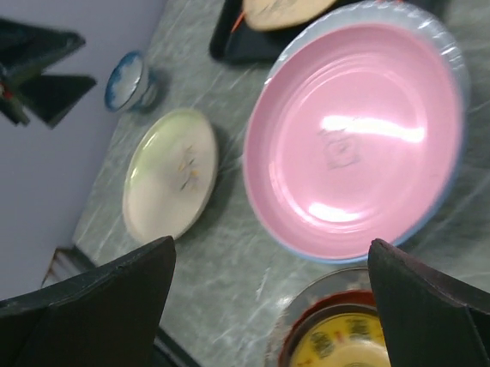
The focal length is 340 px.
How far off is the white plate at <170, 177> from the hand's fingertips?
~39 centimeters
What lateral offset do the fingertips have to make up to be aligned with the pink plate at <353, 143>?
Right: 7 centimeters
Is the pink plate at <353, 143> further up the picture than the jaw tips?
Yes
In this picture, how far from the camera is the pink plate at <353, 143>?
~29 centimeters
